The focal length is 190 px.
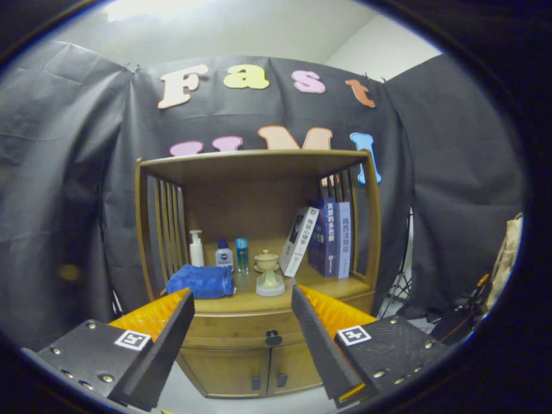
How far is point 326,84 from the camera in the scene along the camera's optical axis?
2.984 ft

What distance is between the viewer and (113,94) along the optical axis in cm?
53.5

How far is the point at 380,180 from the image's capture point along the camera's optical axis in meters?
0.921

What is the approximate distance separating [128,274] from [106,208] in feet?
1.090

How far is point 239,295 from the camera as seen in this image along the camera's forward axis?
45.0 cm

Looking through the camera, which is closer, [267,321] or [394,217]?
[267,321]

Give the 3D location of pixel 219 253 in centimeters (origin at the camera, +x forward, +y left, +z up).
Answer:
(63.2, 19.0, -18.2)

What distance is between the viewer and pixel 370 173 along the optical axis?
17.79 inches

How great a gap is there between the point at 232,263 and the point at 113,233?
511 mm

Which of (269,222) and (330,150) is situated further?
(269,222)

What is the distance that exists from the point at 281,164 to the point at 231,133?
1.358 feet

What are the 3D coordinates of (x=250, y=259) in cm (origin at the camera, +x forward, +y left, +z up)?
(71.9, 9.5, -23.2)

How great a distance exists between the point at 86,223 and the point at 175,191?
418 mm

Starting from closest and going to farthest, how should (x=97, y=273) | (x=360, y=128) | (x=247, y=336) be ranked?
(x=247, y=336)
(x=97, y=273)
(x=360, y=128)

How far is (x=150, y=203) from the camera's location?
621mm

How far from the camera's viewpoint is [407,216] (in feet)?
3.172

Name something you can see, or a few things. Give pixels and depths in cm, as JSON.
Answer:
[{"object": "cabinet", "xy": [238, 328], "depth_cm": 34.9}]

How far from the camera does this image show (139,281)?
59.6cm
